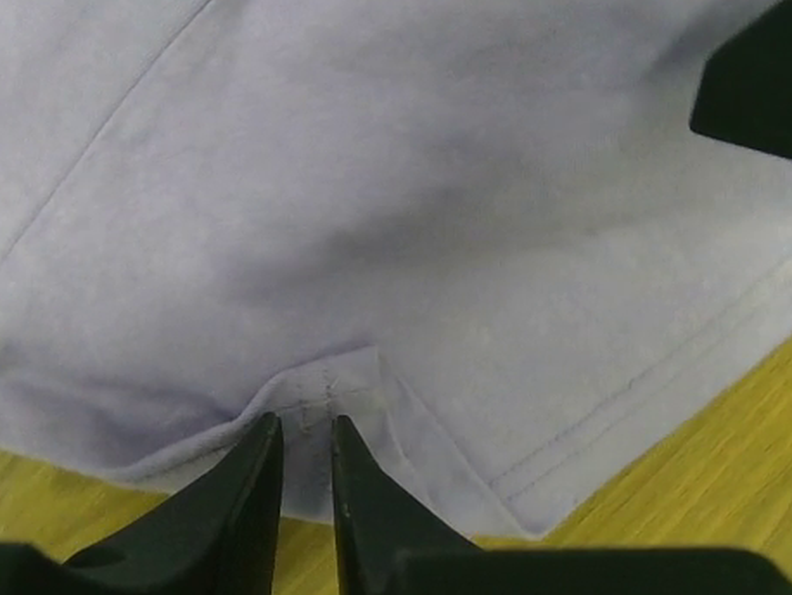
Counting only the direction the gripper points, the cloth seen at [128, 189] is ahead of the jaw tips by 2.7 centimeters.
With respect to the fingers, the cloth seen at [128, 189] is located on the left.
